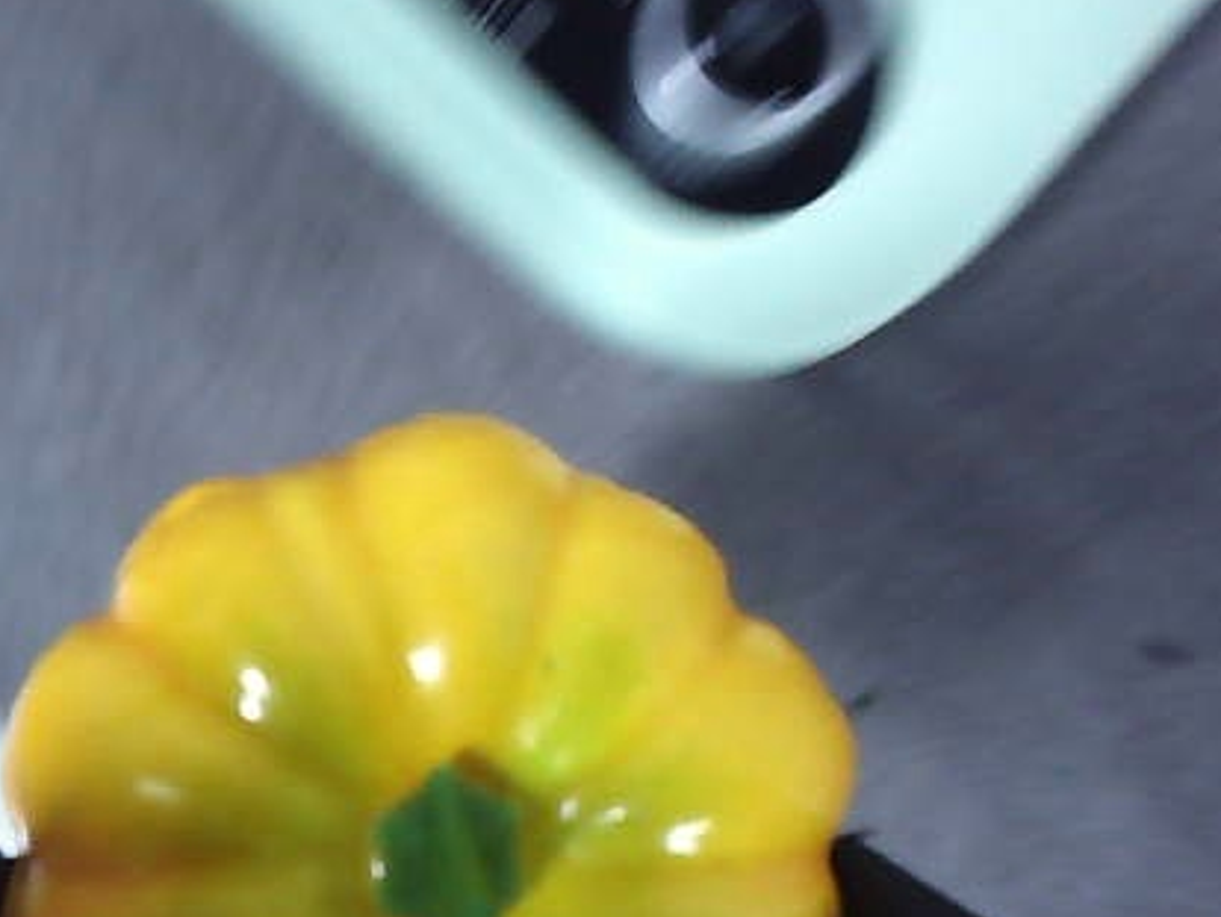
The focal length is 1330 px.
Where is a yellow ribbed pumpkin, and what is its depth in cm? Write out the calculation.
Position in the image: (432, 856)
Opposite edges: (31, 836), (824, 862)
Apparent size = sqrt((824 - 31)^2 + (862 - 836)^2) = 793 px
Physical size: about 6.3 cm
Depth = focal length * physical size / apparent size = 1330 * 6.3 / 793 = 10.6 cm
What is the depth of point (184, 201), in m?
0.28
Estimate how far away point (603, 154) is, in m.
0.22
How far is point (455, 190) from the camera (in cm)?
22.8
